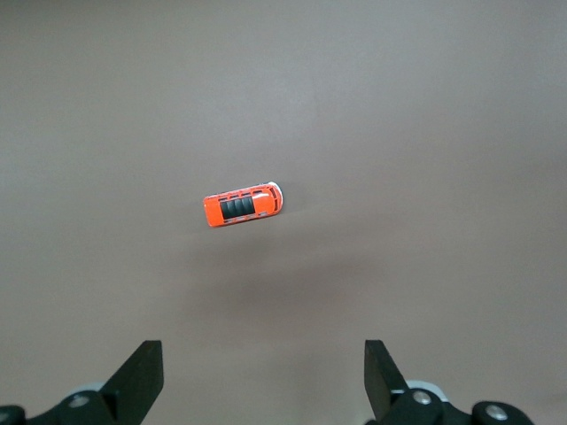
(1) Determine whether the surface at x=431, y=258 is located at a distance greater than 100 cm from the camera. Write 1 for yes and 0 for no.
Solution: 0
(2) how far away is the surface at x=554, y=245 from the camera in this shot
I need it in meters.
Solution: 0.588 m.
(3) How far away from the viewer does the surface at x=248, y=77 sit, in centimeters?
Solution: 54.0 cm.
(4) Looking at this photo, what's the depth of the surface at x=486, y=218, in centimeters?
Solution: 58.0 cm.
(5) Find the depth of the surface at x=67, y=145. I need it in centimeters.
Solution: 55.7 cm.
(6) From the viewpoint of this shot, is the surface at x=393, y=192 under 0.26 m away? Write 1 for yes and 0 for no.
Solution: 0
